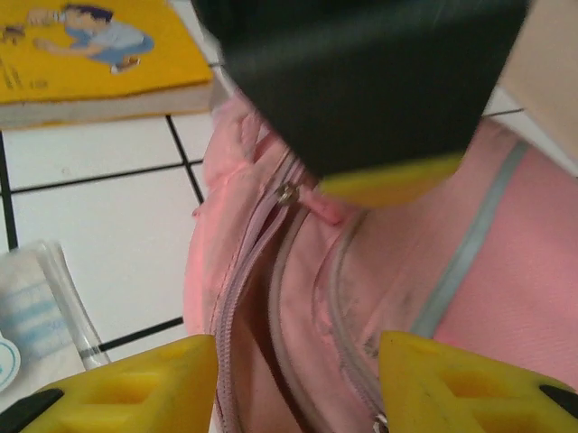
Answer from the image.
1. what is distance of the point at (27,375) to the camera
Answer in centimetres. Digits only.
15.0
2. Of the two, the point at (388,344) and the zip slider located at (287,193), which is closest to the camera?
point at (388,344)
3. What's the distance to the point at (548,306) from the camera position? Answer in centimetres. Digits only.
17.8
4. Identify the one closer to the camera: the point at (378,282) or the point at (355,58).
point at (355,58)
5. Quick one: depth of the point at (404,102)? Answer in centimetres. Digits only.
7.2
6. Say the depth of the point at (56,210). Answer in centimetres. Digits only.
19.6
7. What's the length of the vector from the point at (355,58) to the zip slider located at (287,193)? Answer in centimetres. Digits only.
11.0
